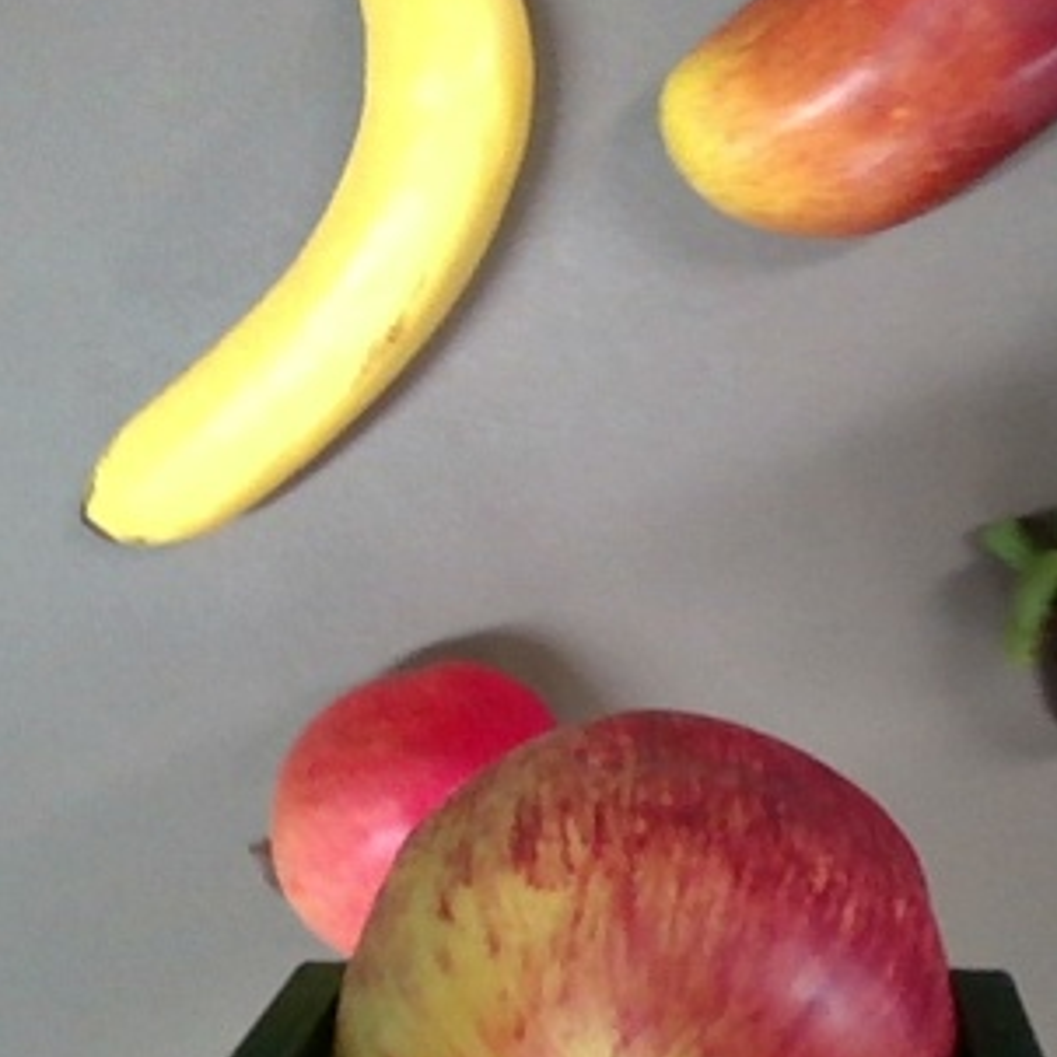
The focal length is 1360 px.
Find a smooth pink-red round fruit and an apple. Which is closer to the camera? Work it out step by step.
Smooth pink-red round fruit: at (390, 785), depth ≈ 32.1 cm
Apple: at (645, 1048), depth ≈ 12.7 cm
Depths: 12.7 < 32.1
Answer: apple
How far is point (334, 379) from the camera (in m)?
0.33
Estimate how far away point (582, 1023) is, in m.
0.13
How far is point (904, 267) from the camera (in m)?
0.35
